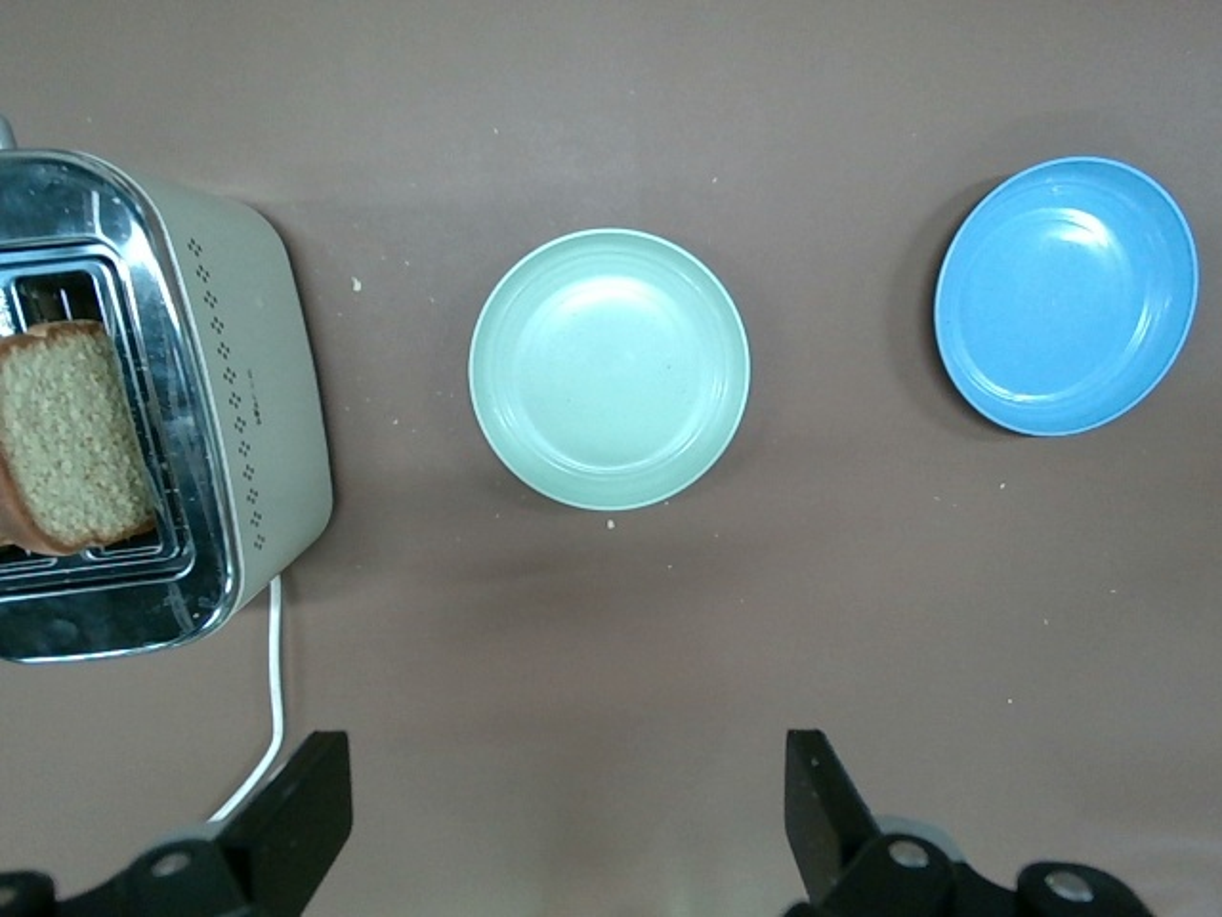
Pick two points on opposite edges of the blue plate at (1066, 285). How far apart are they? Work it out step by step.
True size ≈ 19.9 cm
Edge pixels: (1066, 159), (1066, 432)
Size in pixels = 432 − 159 = 273 px
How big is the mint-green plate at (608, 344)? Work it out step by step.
True size ≈ 20.0 cm
Edge pixels: (610, 230), (610, 509)
Size in pixels = 509 − 230 = 279 px
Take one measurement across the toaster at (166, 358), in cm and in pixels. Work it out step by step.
True size ≈ 23.9 cm
Edge pixels: (166, 182), (166, 646)
Size in pixels = 646 − 182 = 464 px
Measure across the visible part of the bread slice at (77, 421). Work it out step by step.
True size ≈ 10.9 cm
Edge pixels: (77, 321), (77, 551)
Size in pixels = 551 − 321 = 230 px
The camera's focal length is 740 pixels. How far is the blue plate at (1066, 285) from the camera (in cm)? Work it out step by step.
Distance = focal length × true size / size in pixels = 740 × 19.9 / 273 = 53.9 cm
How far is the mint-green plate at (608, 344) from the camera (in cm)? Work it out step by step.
Distance = focal length × true size / size in pixels = 740 × 20.0 / 279 = 53.0 cm
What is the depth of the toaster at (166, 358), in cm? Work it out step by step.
Distance = focal length × true size / size in pixels = 740 × 23.9 / 464 = 38.1 cm
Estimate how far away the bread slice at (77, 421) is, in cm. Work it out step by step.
Distance = focal length × true size / size in pixels = 740 × 10.9 / 230 = 35.1 cm
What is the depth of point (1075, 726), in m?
0.639
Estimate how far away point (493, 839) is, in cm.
62.7
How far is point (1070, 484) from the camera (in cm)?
59.2
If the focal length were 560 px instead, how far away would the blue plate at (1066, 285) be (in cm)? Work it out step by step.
Distance = focal length × true size / size in pixels = 560 × 19.9 / 273 = 40.8 cm
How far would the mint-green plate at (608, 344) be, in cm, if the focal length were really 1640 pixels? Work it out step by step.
Distance = focal length × true size / size in pixels = 1640 × 20.0 / 279 = 117.6 cm
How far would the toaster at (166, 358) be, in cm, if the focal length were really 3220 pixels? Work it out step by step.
Distance = focal length × true size / size in pixels = 3220 × 23.9 / 464 = 165.9 cm
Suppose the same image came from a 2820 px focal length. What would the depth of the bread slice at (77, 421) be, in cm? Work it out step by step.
Distance = focal length × true size / size in pixels = 2820 × 10.9 / 230 = 133.6 cm
